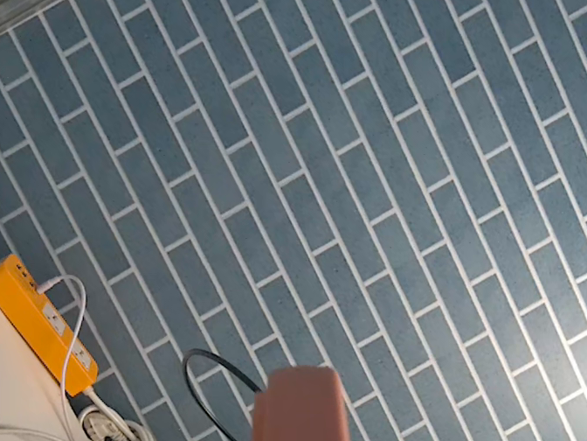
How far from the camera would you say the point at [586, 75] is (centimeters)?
approximately 77.4 cm

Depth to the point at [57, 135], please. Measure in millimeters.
approximately 752 mm

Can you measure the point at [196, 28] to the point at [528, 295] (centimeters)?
approximately 51.7 cm

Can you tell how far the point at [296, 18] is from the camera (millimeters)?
approximately 771 mm

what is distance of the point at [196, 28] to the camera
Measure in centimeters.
approximately 76.7 cm

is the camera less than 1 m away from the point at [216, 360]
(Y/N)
Y

